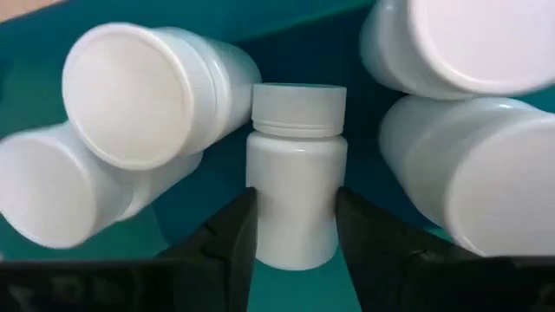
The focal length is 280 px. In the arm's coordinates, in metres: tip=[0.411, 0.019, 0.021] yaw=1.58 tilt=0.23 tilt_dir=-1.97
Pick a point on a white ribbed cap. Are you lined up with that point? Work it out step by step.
White ribbed cap: at (297, 109)
Where the gripper would land: (303, 201)
Gap right in the image ≈ -0.002 m
Gap up in the image ≈ 0.036 m
Image right, in the arm's axes = (cos(yaw), sin(yaw)) = (cos(1.58), sin(1.58)) = (-0.009, 1.000)
Image up, in the arm's axes = (-sin(yaw), cos(yaw)) = (-1.000, -0.009)
Move = gap right × image right + gap up × image up = -0.002 × (-0.009, 1.000) + 0.036 × (-1.000, -0.009) = (-0.036, -0.002) m
Target = tip + move = (0.411, 0.019) + (-0.036, -0.002) = (0.375, 0.017) m
Length of the move = √((-0.036)² + (-0.002)²) = 0.036 m
Lined up (within 0.02 m)? 0.036 ≥ 0.02, so no
